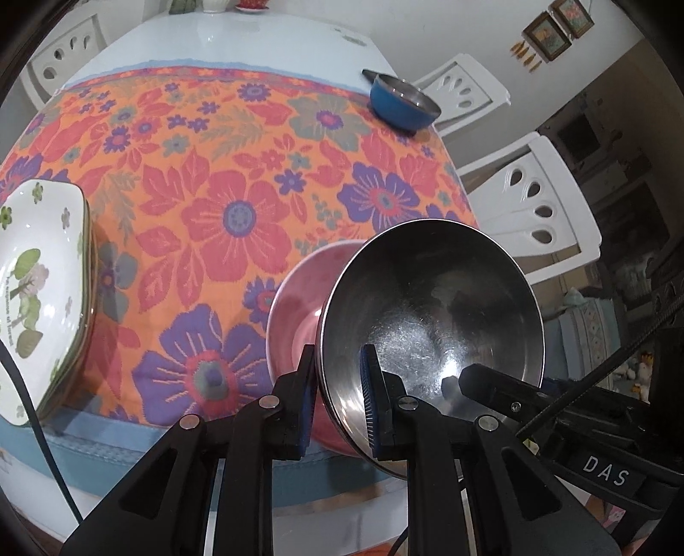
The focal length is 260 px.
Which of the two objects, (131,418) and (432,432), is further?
(131,418)

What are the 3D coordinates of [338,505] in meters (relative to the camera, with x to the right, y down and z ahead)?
(0.000, 0.185, 0.164)

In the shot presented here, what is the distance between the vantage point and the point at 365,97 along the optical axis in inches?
14.83

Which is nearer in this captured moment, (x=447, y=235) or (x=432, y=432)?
(x=432, y=432)

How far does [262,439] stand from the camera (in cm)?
6.1

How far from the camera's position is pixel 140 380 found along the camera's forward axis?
13.6 centimetres

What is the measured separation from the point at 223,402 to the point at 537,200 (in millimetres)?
698

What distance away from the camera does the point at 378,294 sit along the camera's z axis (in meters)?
0.14

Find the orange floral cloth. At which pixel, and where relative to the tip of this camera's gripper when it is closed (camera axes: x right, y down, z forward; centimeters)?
(231, 214), offset (-9.3, -9.6, 7.8)

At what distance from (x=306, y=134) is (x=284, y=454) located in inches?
12.50

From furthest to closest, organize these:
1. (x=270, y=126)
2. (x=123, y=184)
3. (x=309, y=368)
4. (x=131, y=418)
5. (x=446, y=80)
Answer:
(x=446, y=80) → (x=270, y=126) → (x=123, y=184) → (x=131, y=418) → (x=309, y=368)

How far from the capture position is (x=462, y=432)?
0.07 metres

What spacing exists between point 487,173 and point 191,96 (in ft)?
2.31

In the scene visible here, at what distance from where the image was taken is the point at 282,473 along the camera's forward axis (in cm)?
15.7

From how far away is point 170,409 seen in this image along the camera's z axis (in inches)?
5.49

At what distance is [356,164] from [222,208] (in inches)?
6.63

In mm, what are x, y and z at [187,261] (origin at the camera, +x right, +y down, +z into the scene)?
(-119, -19, 181)

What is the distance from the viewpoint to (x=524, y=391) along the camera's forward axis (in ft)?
0.30
